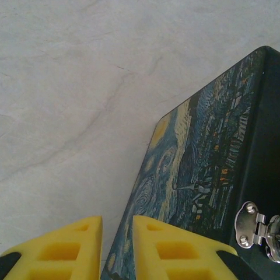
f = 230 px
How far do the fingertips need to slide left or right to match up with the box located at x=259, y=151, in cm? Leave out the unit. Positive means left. -7.7
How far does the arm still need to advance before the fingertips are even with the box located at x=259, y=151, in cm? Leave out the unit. 4.0
